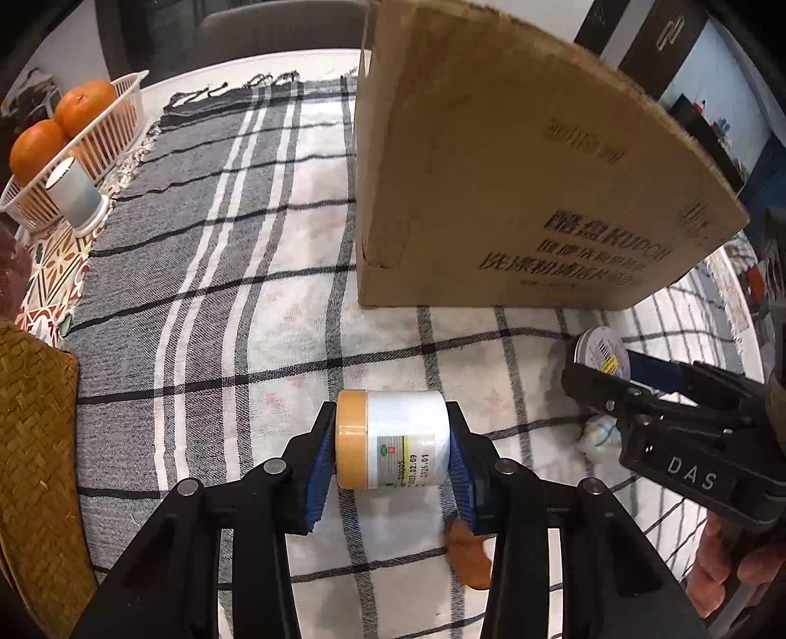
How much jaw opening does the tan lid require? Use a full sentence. Side to side, the width of the tan lid is about 1.0 cm.
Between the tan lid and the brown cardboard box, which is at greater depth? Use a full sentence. Between the tan lid and the brown cardboard box, the greater distance from the camera belongs to the tan lid.
